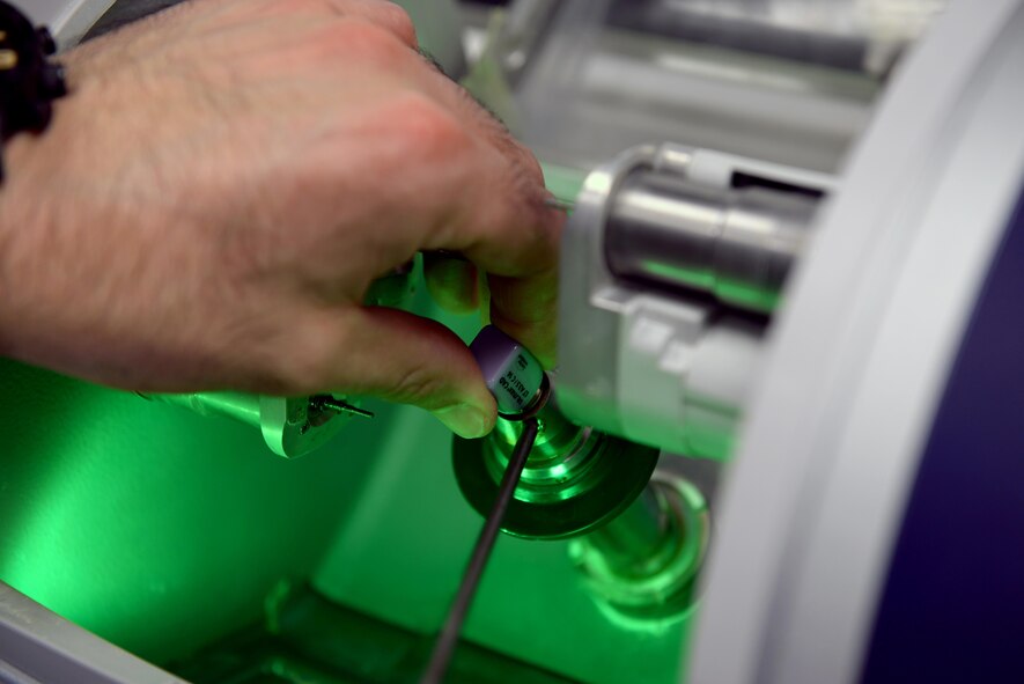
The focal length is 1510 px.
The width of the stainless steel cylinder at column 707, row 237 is 0.037 m.
